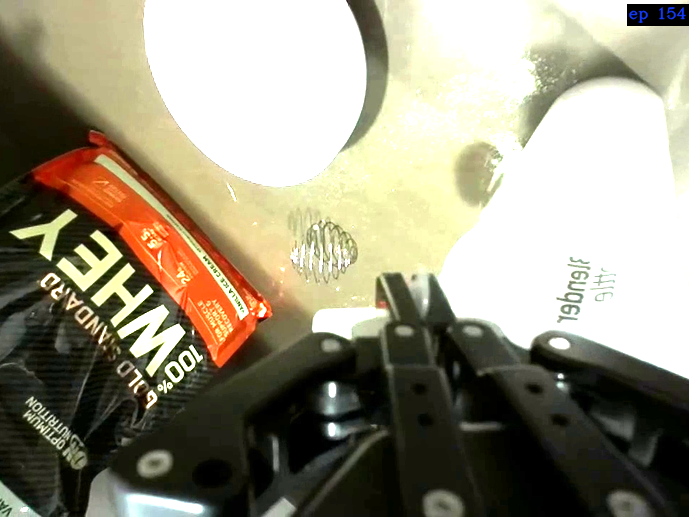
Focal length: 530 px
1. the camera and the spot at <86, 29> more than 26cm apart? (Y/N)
Y
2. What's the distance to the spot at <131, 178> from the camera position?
51.8cm
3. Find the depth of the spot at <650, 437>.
10.7cm
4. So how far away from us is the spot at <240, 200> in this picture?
50.3cm
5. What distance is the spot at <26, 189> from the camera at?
47.1cm
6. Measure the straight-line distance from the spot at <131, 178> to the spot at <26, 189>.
9.4cm
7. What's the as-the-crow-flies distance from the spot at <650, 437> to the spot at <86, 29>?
55.1cm
